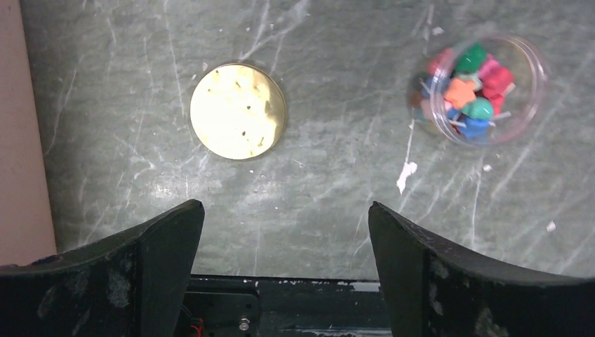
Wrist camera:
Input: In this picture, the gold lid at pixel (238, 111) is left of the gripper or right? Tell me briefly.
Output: Relative to the end effector, the gold lid at pixel (238, 111) falls on the left.
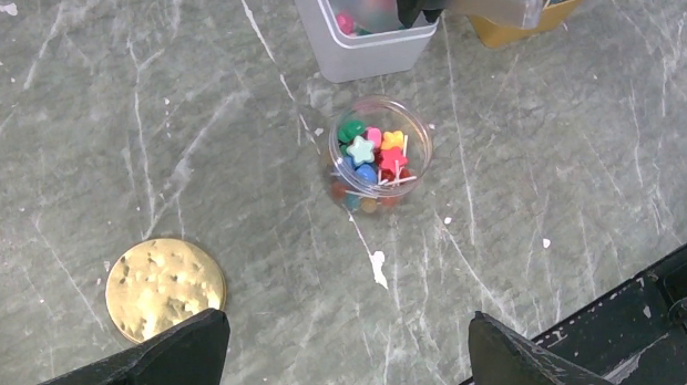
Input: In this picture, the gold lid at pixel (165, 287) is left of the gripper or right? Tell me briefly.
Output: Relative to the end effector, the gold lid at pixel (165, 287) falls on the left.
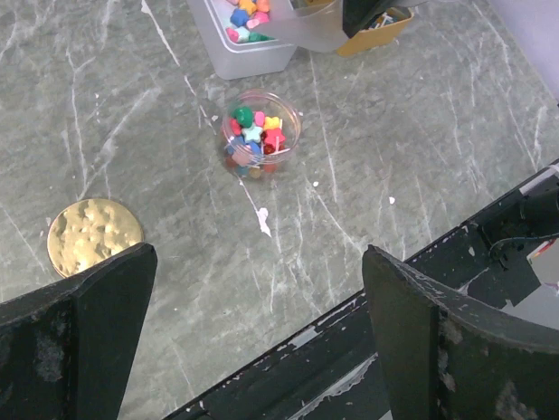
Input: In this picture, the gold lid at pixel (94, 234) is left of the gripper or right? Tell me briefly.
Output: Relative to the end effector, the gold lid at pixel (94, 234) falls on the left.
